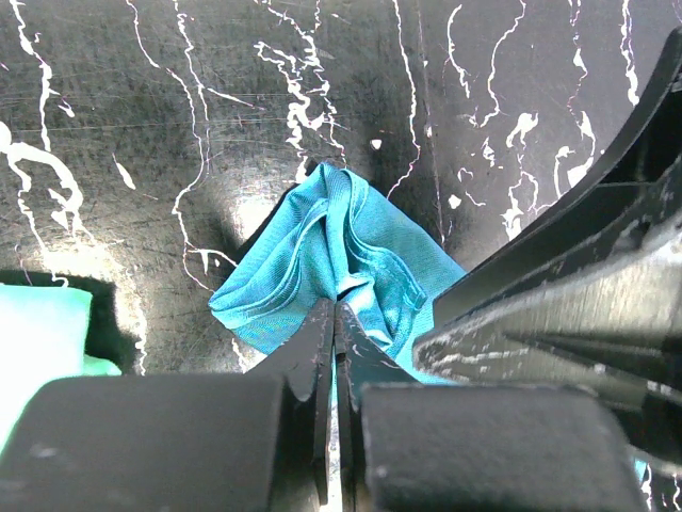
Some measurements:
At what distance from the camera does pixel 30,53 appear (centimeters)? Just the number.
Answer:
13.8
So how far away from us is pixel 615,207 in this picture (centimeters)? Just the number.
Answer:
12.4
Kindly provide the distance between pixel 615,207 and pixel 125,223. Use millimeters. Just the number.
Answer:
167
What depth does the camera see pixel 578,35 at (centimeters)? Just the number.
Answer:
21.2
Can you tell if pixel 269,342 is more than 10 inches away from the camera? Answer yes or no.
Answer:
no
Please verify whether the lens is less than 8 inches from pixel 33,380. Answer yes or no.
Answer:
yes
